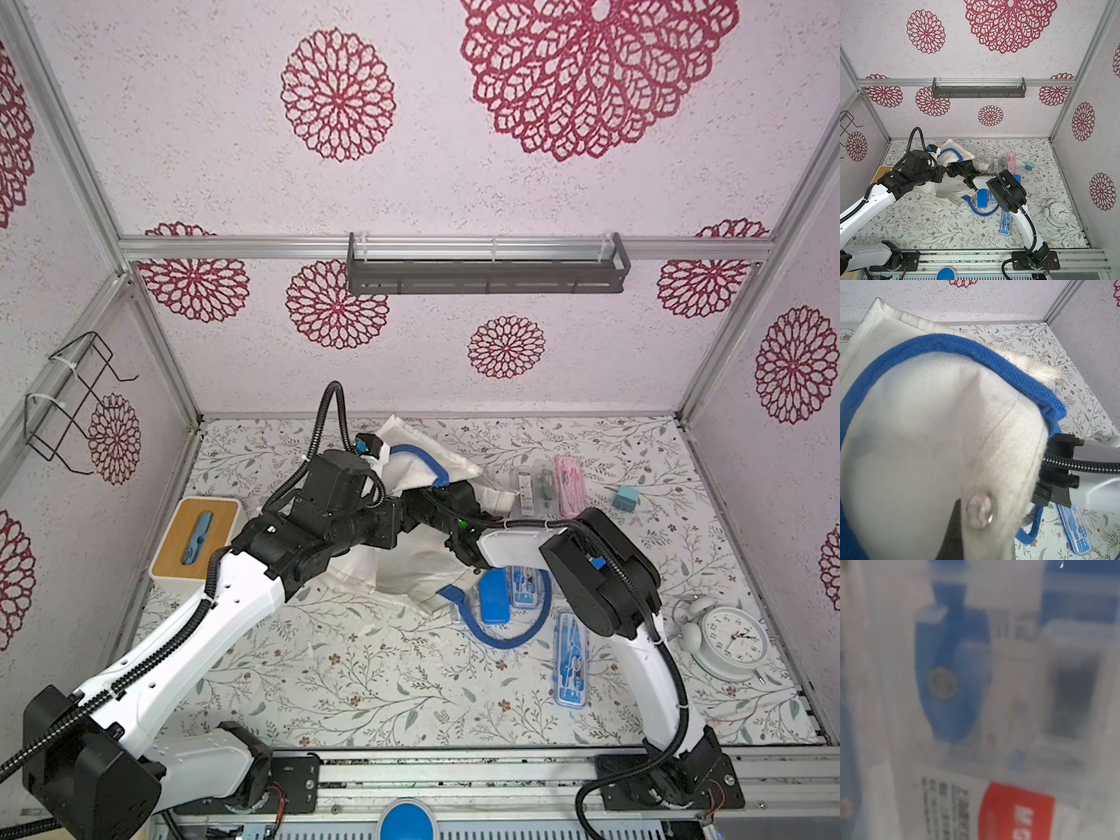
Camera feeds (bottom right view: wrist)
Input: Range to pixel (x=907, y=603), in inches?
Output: 3.6 in
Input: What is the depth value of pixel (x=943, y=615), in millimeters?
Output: 89 mm
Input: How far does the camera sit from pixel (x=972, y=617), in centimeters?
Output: 8.8 cm
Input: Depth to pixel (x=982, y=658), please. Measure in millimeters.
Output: 93 mm
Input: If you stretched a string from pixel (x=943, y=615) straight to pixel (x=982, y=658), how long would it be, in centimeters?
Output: 1.4 cm
